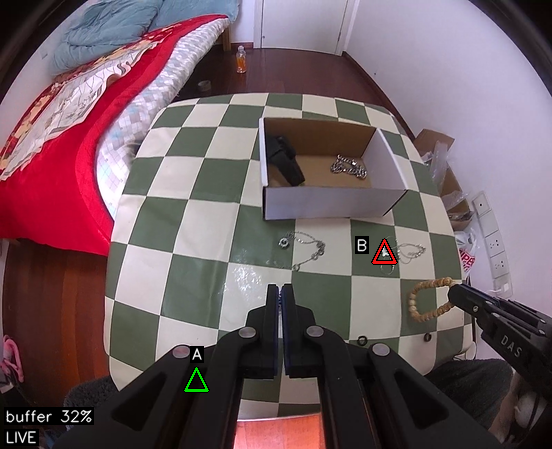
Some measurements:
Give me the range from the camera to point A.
about 6.0 cm
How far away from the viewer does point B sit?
about 27.0 cm
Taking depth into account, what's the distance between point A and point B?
about 27.7 cm
